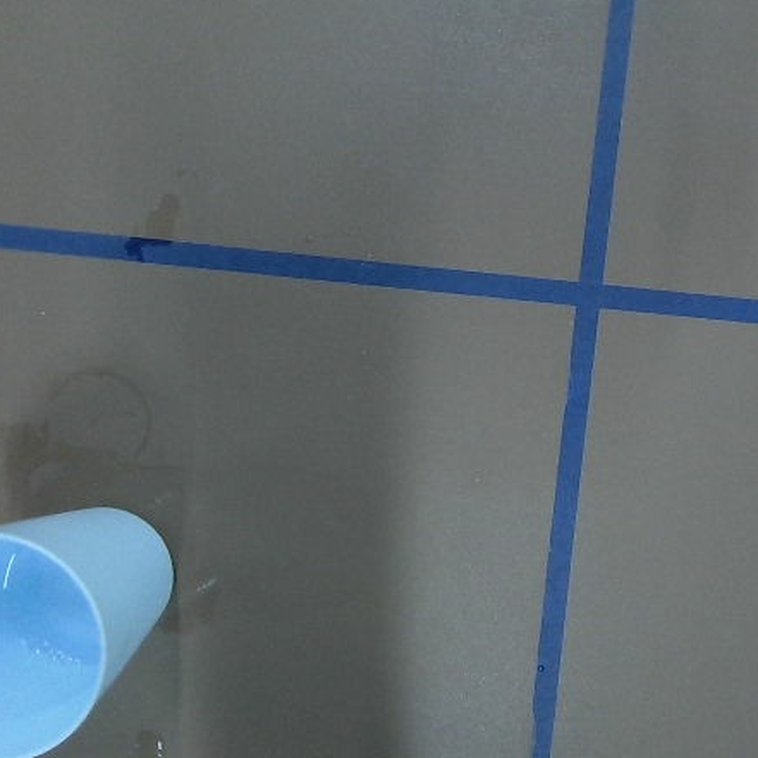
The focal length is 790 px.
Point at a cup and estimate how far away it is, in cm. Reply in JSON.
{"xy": [57, 597], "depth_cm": 32.7}
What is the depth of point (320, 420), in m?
0.332
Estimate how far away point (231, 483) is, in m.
0.333
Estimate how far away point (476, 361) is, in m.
0.332
